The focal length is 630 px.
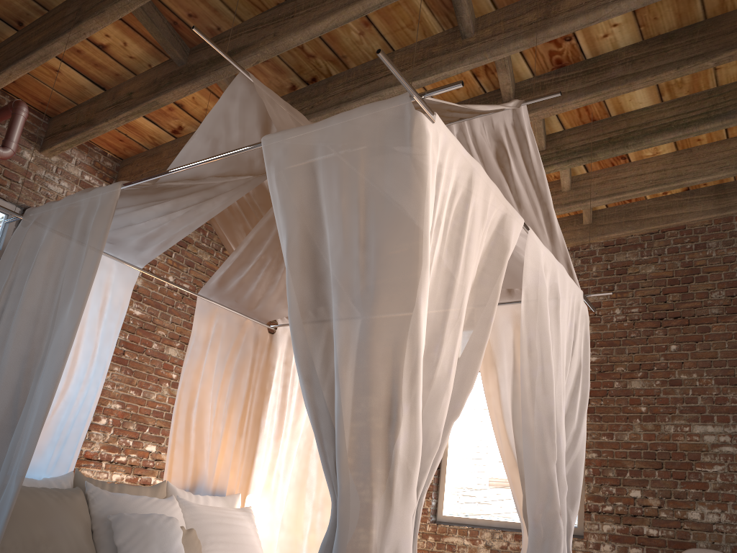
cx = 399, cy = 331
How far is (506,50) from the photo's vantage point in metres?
3.34

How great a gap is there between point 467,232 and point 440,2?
1.91 m

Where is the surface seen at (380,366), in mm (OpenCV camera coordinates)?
(-54, 97, 1744)

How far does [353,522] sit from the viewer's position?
1657 millimetres

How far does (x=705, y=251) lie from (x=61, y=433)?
4479 mm

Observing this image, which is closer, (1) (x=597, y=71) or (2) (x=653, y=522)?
(1) (x=597, y=71)

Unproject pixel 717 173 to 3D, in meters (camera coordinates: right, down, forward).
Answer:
(2.15, -1.07, 4.30)

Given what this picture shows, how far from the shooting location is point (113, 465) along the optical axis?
4.81 metres

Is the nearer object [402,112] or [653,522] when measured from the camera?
[402,112]

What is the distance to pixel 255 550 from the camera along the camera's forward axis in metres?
3.79

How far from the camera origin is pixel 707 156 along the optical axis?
4.38 meters

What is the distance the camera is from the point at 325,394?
1.91m

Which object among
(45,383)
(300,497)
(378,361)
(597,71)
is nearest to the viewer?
(378,361)

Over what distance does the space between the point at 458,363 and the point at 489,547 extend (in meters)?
3.32

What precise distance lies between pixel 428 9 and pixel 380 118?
1827mm

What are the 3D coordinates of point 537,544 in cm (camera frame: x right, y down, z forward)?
(61, 95, 283)

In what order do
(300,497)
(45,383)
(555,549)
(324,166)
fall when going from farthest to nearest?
(300,497) > (555,549) > (45,383) > (324,166)

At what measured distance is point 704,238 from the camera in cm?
486

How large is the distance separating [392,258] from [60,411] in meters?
2.21

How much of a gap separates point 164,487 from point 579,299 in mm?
2546

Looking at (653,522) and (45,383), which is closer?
(45,383)

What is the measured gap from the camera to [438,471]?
18.1ft

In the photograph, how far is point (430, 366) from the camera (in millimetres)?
1944
